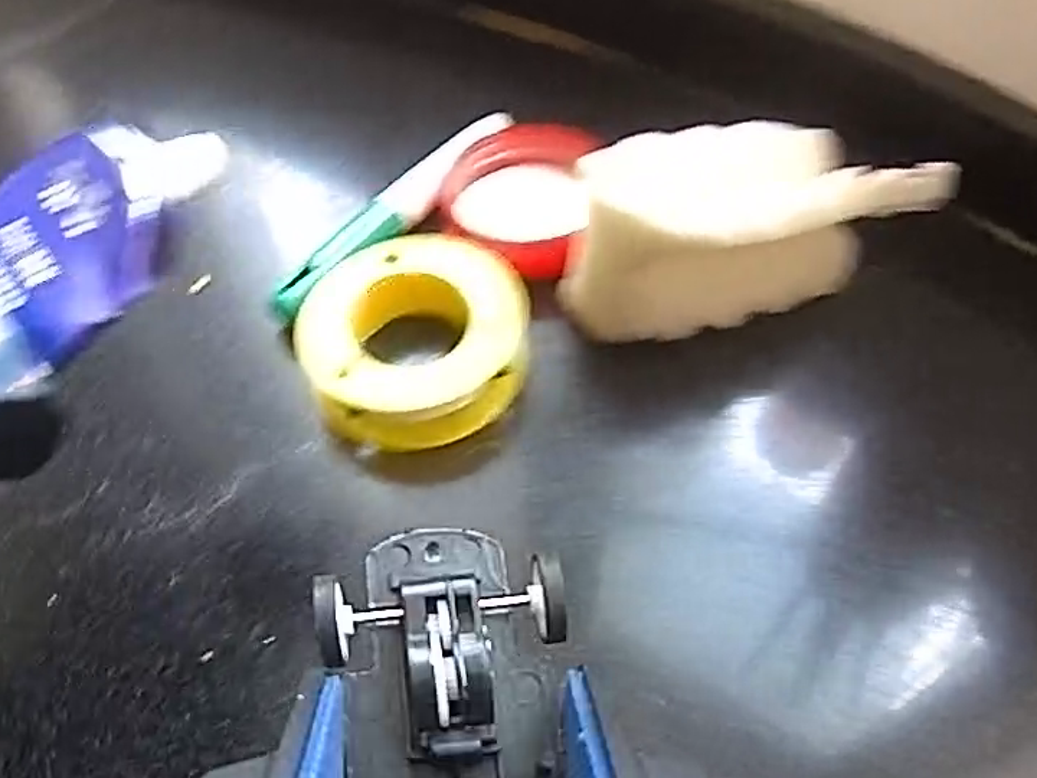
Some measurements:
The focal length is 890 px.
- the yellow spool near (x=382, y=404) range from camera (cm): 21.1
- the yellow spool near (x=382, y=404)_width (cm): 6.0
